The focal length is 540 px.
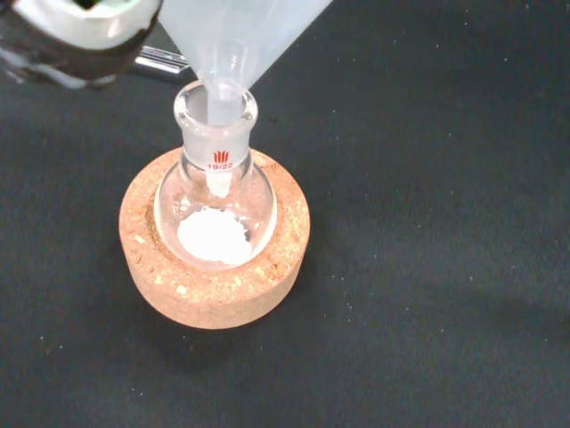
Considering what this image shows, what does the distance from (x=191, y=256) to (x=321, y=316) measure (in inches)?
2.64

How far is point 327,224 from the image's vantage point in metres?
0.268

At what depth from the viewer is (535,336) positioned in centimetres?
25.0

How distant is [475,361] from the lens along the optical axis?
240 mm

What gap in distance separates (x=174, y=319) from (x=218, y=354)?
24 millimetres

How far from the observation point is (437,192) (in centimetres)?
28.7

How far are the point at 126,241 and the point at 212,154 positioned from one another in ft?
0.202

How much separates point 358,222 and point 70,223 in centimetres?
13.6

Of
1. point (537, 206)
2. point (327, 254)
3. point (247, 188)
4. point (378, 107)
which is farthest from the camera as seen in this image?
point (378, 107)

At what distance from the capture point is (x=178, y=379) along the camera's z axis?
22.0 cm

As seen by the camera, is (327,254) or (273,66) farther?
(273,66)

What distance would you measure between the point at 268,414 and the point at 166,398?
0.041 meters

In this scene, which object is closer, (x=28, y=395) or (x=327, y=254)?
(x=28, y=395)

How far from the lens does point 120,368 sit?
219 millimetres

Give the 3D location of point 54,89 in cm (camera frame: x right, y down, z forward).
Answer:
(-12.3, -6.6, 29.0)

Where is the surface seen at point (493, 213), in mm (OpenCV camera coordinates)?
(107, -1, 284)

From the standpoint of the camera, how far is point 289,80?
0.316 meters

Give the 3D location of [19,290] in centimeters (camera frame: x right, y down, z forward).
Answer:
(-11.3, 3.2, 23.1)

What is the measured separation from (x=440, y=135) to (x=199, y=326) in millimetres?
173

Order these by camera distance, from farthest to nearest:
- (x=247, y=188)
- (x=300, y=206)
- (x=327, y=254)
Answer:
(x=327, y=254) → (x=300, y=206) → (x=247, y=188)

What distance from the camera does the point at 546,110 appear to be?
1.084 feet

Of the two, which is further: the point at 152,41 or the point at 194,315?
the point at 152,41

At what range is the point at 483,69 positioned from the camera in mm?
342
